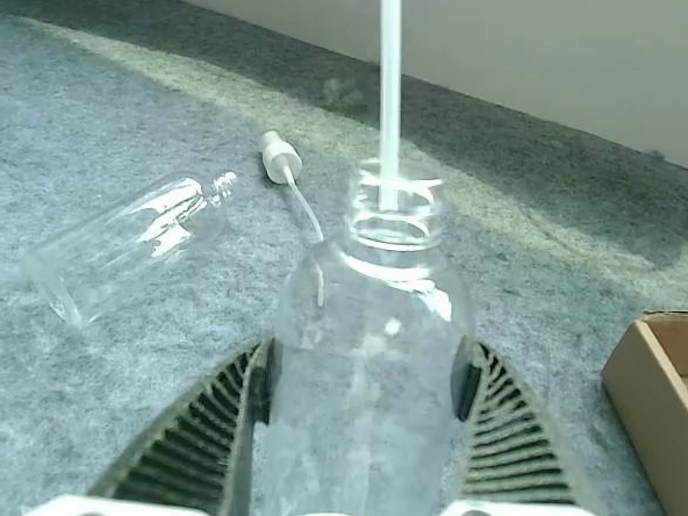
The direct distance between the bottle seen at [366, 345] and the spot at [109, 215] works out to 0.239 meters.
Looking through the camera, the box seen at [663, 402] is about 0.202 meters away.
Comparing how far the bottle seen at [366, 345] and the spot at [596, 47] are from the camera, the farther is the spot at [596, 47].
